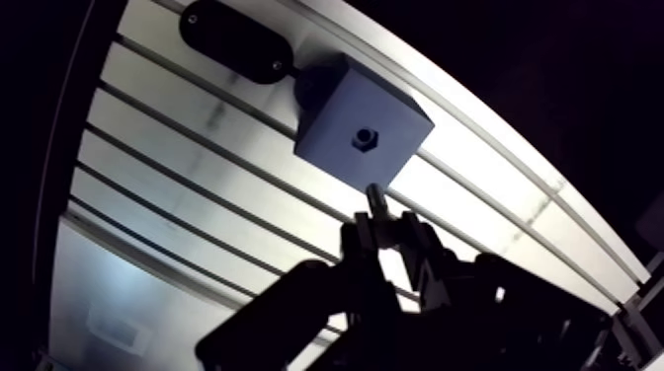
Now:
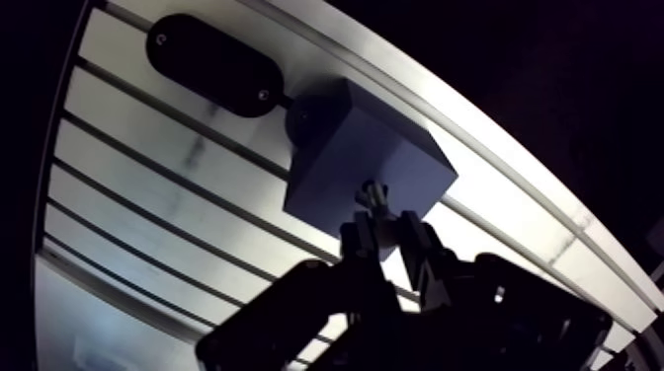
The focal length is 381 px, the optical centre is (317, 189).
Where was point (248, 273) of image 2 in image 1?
[259, 228]
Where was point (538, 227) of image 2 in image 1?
[514, 188]
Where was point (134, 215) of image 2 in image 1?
[158, 174]
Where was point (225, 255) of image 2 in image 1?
[239, 209]
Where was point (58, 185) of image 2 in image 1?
[88, 149]
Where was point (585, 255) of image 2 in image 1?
[561, 217]
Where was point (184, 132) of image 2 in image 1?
[207, 98]
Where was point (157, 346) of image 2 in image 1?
[170, 304]
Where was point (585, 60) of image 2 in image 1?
[550, 40]
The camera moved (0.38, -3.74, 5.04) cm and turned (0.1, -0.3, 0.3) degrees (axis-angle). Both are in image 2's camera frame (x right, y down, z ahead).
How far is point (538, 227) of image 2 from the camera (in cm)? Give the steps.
Match in image 1: (514, 188)
Lens distortion: too large to triangulate
Estimated depth ≈ 30.7 cm
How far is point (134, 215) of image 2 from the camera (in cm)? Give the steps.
Match in image 1: (158, 174)
Lens distortion: too large to triangulate
Estimated depth ≈ 31.0 cm
